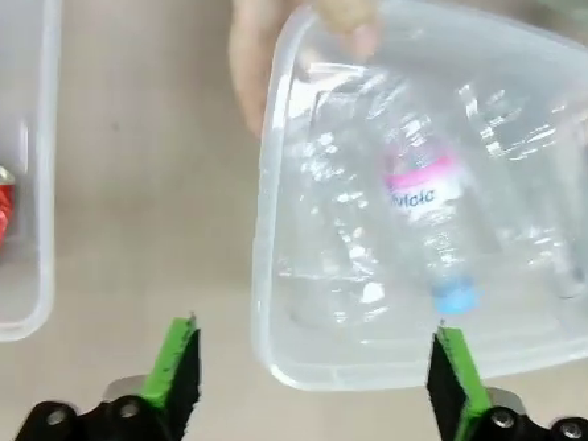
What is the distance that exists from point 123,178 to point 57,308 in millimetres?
133

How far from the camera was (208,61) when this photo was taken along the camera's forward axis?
1.238ft

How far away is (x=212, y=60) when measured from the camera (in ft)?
1.239

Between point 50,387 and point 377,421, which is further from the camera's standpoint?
point 377,421

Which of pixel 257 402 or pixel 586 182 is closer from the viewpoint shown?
pixel 586 182

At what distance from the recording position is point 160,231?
0.398 metres

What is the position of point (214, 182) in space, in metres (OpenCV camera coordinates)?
(-0.067, -0.032, 0.401)

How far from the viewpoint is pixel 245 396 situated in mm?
450

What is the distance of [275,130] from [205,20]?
201 mm

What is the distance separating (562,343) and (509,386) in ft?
0.850

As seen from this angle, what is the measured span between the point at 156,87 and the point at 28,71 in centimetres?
11.2

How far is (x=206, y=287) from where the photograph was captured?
41.8cm

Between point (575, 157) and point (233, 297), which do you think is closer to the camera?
point (575, 157)

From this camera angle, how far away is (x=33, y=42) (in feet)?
1.110

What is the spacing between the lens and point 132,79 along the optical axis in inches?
14.39

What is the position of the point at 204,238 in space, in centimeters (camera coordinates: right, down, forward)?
(-7.7, 1.5, 40.8)

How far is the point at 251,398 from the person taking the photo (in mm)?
451
